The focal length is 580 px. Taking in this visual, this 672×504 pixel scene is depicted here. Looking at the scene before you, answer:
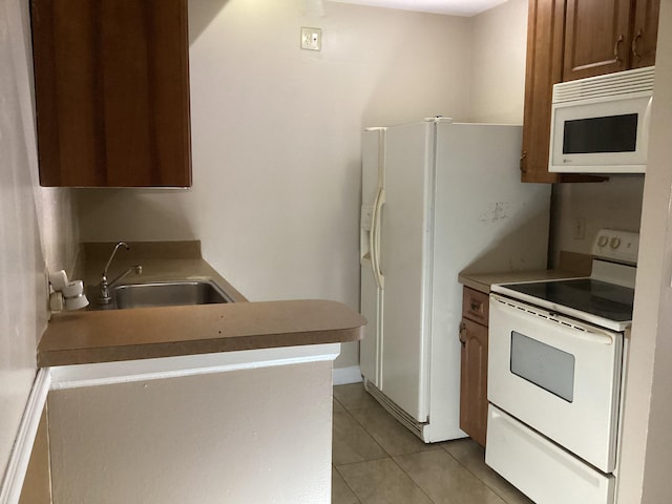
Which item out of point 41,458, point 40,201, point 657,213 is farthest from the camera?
point 657,213

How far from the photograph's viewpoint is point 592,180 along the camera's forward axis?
9.04 feet

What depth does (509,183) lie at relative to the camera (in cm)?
288

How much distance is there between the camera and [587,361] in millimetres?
2090

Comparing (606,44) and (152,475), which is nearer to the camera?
(152,475)

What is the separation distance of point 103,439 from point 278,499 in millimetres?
397

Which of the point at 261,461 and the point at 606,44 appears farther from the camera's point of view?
the point at 606,44

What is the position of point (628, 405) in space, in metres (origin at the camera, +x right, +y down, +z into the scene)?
(0.95, 0.50, 1.87)

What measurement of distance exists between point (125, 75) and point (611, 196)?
2321 millimetres

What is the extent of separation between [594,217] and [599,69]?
814 millimetres

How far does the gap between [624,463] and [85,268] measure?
2.48m

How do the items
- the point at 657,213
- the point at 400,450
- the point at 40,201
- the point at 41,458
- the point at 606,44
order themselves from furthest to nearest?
the point at 400,450 > the point at 606,44 > the point at 657,213 > the point at 40,201 > the point at 41,458

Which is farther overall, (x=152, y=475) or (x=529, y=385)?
(x=529, y=385)

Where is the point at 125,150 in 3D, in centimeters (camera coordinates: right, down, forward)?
(-46, -22, 126)

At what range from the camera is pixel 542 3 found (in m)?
2.61

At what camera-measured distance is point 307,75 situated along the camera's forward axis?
11.0ft

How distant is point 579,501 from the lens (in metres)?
2.16

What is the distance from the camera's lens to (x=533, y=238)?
2988 millimetres

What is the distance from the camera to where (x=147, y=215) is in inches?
124

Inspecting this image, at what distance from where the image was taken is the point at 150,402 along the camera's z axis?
3.72 ft

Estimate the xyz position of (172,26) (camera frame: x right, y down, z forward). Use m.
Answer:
(-0.36, -0.49, 1.25)

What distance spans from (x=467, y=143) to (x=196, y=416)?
80.7 inches

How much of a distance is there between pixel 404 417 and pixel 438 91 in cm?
201
